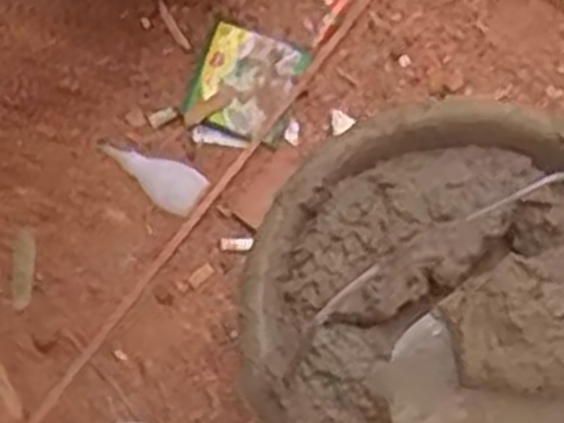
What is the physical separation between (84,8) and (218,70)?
0.110 meters

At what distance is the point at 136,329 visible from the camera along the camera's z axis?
698 millimetres

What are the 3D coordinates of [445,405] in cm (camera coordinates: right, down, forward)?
(7.6, 9.1, 47.2)

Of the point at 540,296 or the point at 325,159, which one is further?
the point at 325,159

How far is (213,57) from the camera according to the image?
0.756 metres

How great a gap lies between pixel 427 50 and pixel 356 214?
0.810ft

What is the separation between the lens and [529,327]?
0.456 meters

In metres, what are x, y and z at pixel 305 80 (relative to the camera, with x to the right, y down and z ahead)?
(0.018, -0.098, 0.758)

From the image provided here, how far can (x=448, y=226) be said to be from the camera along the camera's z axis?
0.566 meters

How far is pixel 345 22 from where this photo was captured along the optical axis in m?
0.779

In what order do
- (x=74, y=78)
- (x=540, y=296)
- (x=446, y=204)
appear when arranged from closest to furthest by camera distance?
(x=540, y=296) → (x=446, y=204) → (x=74, y=78)

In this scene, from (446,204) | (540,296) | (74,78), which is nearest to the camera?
(540,296)

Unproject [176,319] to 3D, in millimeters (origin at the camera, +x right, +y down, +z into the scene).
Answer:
(-74, 76, 702)

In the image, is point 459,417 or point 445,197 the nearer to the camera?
point 459,417

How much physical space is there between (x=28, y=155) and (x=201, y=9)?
174 mm

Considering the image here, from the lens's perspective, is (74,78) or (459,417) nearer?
(459,417)

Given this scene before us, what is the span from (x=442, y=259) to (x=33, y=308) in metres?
0.302

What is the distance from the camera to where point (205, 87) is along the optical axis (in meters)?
0.753

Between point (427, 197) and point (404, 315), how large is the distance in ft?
0.226

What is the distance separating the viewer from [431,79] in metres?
0.770

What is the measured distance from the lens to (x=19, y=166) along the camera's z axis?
72.9cm

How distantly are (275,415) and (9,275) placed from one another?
0.886 ft

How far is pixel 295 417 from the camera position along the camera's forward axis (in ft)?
1.724
